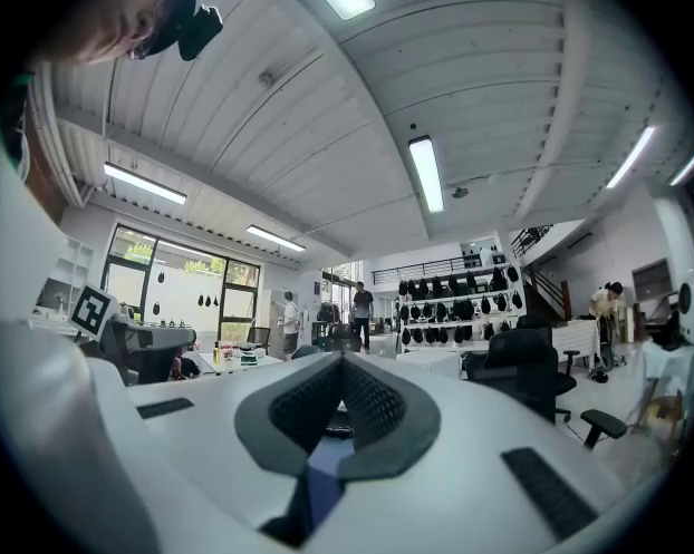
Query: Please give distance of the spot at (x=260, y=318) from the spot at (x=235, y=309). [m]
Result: ~0.695 metres
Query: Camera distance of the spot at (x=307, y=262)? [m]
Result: ~5.071 metres
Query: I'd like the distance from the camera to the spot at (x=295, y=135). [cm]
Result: ~133.5 centimetres
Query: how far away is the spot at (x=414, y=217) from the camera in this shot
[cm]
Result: ~280.9 centimetres
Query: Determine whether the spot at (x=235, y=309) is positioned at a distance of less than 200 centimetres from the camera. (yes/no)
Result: no
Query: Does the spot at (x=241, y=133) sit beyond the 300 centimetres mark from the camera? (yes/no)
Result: no
